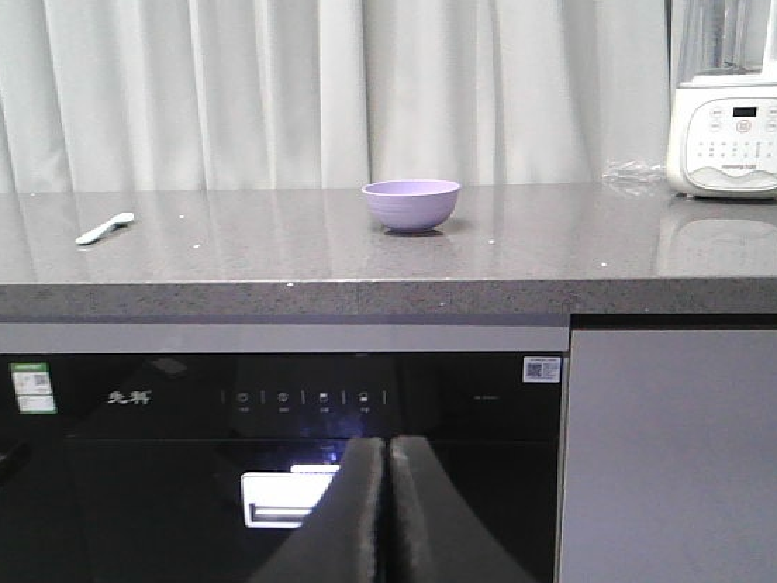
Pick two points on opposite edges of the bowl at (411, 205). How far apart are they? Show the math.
Physical span ≈ 11.7 cm
Edges: (368, 205), (455, 205)
Span in the image = 455 − 368 = 87 px
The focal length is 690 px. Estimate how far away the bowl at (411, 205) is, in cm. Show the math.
Depth = focal length × physical span / span in the image = 690 × 11.7 / 87 = 92.8 cm
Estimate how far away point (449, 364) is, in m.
0.766
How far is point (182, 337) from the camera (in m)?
0.775
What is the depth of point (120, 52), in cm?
132.3
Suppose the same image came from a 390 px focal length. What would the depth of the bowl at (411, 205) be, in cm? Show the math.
Depth = focal length × physical span / span in the image = 390 × 11.7 / 87 = 52.4 cm
